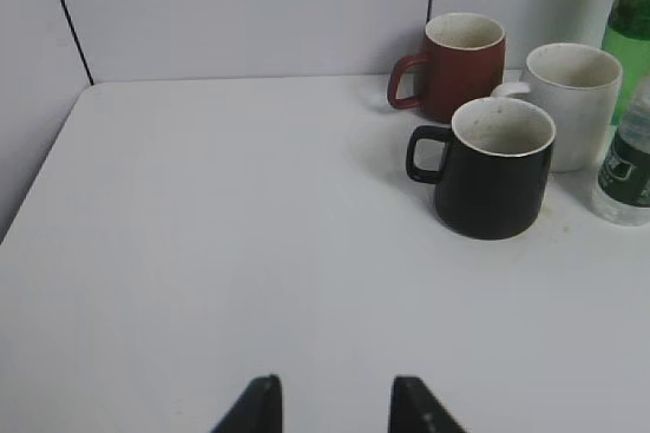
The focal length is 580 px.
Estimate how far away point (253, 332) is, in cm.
42.9
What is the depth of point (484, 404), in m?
0.38
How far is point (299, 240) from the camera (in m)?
0.49
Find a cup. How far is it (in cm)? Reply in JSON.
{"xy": [460, 56], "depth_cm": 55.8}
